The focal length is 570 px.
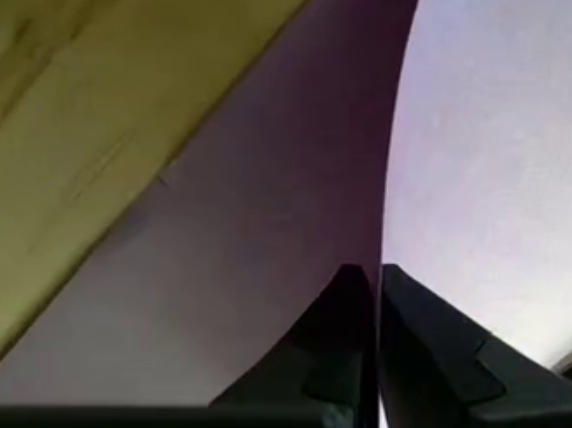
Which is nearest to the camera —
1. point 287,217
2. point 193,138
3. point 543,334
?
point 193,138

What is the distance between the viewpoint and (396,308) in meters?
0.084

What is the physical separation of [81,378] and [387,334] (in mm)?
85

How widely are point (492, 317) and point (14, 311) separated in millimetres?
184

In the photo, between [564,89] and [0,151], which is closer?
[0,151]

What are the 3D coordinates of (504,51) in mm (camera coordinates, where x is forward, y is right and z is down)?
(120, 48, -35)

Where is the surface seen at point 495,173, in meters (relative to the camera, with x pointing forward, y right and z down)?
(0.155, 0.059, -0.011)

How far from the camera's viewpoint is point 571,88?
140mm

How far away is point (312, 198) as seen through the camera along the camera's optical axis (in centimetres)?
12.6

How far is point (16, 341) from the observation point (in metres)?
0.120

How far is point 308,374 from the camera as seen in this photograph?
0.065 m

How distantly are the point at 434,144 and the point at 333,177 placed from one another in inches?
1.12

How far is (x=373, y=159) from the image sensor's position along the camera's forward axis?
0.416 ft

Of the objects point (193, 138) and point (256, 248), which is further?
point (256, 248)

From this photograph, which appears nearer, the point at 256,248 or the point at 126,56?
the point at 126,56

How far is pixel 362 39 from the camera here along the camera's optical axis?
10.0 cm

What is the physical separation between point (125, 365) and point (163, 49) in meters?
0.088

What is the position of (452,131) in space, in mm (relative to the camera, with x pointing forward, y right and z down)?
(133, 40, -20)

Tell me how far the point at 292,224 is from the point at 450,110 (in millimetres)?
44

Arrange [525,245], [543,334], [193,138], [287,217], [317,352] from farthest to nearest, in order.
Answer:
[543,334] → [525,245] → [287,217] → [193,138] → [317,352]

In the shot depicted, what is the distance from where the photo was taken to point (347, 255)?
0.149 meters

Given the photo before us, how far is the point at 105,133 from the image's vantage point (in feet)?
0.304

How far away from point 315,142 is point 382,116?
1.6 cm
